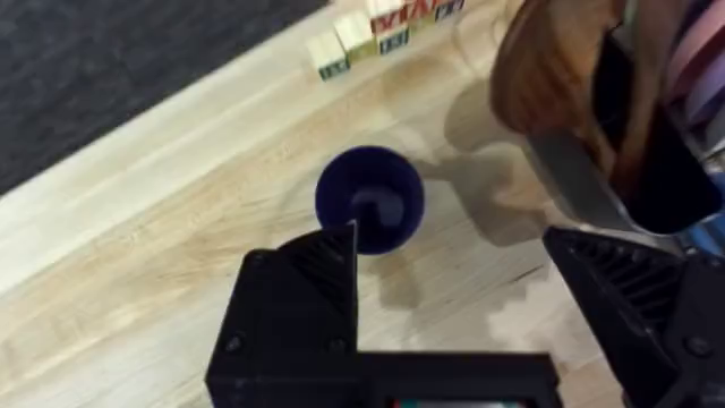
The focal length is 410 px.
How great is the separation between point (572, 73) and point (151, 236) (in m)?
0.38

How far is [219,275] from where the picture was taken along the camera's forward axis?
1.282 feet

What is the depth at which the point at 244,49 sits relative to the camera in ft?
4.35

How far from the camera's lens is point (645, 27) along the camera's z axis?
0.21 meters

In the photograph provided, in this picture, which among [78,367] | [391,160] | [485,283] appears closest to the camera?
[391,160]

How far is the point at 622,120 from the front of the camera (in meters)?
0.26

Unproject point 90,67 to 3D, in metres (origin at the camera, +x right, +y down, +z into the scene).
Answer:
(-0.889, -0.464, 1.360)

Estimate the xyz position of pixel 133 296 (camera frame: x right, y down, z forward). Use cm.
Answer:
(-21.8, 8.5, 39.7)

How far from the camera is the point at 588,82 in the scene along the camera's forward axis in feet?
0.68

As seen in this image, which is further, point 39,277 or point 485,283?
point 39,277

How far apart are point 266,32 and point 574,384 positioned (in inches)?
51.03

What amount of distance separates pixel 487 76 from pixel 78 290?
1.452 ft

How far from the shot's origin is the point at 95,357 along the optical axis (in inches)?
15.55

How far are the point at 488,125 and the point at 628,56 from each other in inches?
5.58

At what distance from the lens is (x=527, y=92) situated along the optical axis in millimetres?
192

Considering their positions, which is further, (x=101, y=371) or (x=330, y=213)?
(x=101, y=371)

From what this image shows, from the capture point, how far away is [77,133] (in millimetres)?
1364

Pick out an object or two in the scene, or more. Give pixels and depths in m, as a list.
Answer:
- dark navy cup (369, 202): 0.354 m
